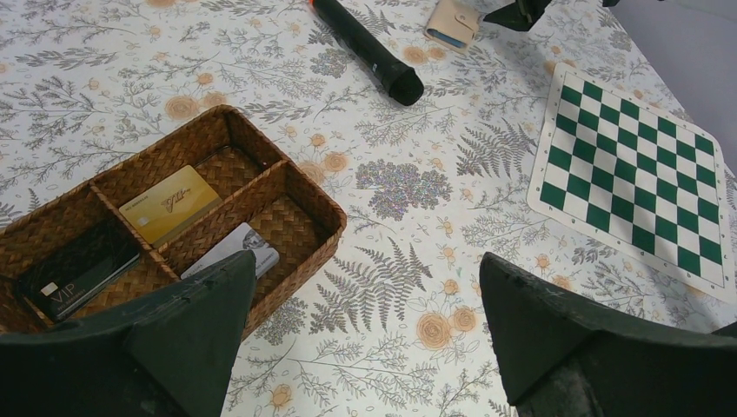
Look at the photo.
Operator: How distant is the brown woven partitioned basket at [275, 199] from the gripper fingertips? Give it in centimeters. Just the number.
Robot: 30.6
